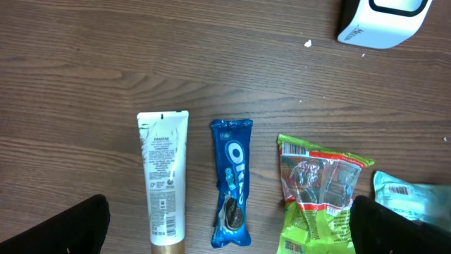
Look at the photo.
Measured against the claw, the pale mint packet at [418, 201] lies right.
Straight-line range from the fingertips to the tube at [162, 125]: 0.27 m.
From the fingertips, the distance to the blue Oreo pack at [230, 130] comes to 0.24 m.
The along-axis distance from the fingertips to the pale mint packet at [418, 201] works out to 0.20 m.
